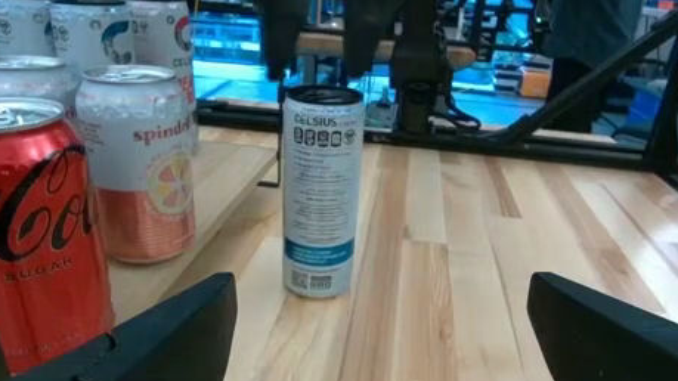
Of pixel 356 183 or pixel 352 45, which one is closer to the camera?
pixel 352 45

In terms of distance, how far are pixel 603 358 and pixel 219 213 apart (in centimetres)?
35.5

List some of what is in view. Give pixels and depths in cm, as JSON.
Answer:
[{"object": "tall white can", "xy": [318, 191], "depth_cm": 32.9}, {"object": "red cans", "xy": [3, 229], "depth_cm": 19.1}]

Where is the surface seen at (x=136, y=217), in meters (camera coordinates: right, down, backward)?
(-0.129, 0.018, -0.303)

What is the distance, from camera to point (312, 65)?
223.0 centimetres

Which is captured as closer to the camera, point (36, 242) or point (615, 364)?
point (615, 364)

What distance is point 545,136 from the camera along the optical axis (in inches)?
31.16

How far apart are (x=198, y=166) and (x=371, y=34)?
266 mm

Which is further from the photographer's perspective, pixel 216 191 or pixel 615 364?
pixel 216 191

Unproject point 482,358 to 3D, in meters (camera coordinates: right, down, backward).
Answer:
(0.099, 0.116, -0.326)

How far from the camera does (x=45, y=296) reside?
213 millimetres

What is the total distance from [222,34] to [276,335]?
4278mm

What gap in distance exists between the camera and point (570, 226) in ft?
1.765

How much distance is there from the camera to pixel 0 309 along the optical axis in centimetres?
20.6

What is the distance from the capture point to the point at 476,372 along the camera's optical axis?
31.2 cm

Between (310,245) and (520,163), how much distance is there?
1.625 ft

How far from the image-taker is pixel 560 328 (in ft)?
0.305

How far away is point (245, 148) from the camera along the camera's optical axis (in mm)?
558
